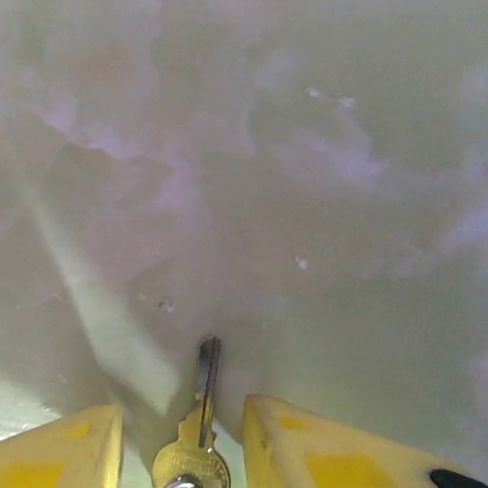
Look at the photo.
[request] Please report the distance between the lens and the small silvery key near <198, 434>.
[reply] 0.093 metres
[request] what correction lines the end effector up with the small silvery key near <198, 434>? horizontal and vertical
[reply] right: 0.003 metres; down: 0.002 metres
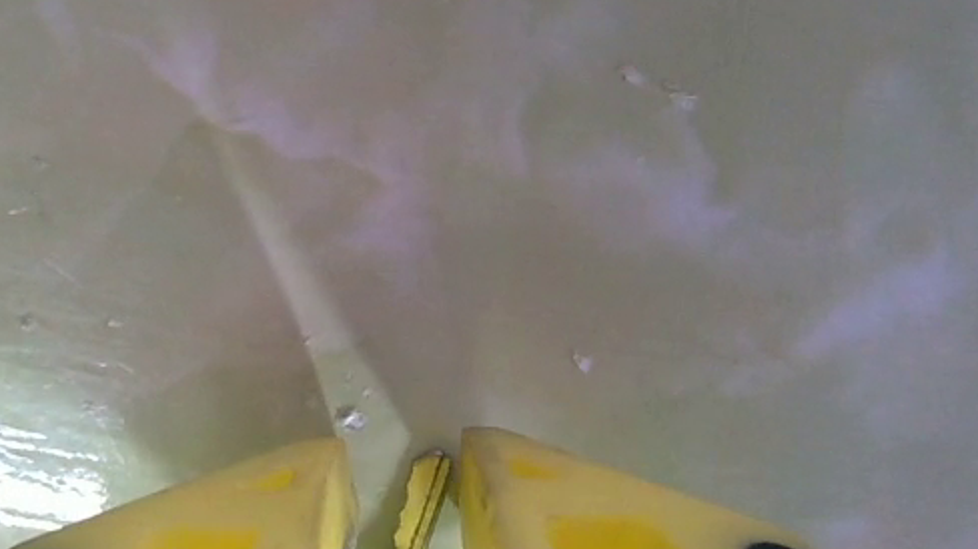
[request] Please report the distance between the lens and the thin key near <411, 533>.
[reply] 0.093 metres
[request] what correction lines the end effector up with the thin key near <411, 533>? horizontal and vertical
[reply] right: 0.001 metres; down: 0.007 metres
